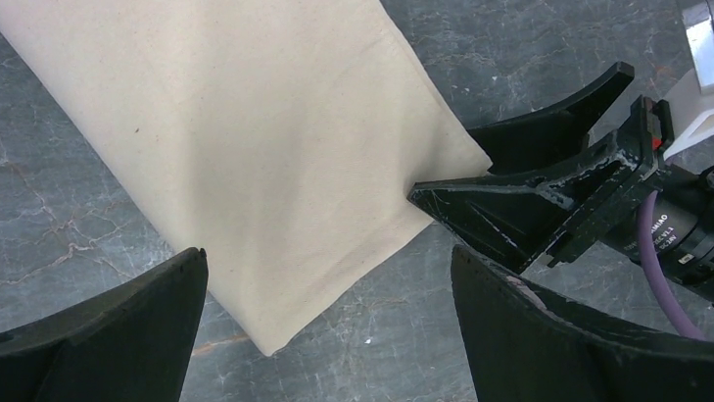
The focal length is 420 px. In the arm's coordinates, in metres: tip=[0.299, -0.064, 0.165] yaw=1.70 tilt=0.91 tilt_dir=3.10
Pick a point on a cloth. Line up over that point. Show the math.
Cloth: pixel (238, 83)
Going straight down, the gripper lands at: (289, 236)
Error right in the picture ≈ -0.030 m
Error up in the picture ≈ 0.088 m
Picture right, in the arm's axes = (cos(yaw), sin(yaw)) = (cos(1.70), sin(1.70)) = (-0.129, 0.992)
Picture up, in the arm's axes = (-sin(yaw), cos(yaw)) = (-0.992, -0.129)
Move = error right · picture right + error up · picture up = -0.030 · (-0.129, 0.992) + 0.088 · (-0.992, -0.129) = (-0.083, -0.041) m
Target = tip + move = (0.299, -0.064) + (-0.083, -0.041) = (0.216, -0.105) m
Distance to move = √((-0.083)² + (-0.041)²) = 0.093 m
Lined up before the move (within 0.02 m)? 0.093 ≥ 0.02, so no
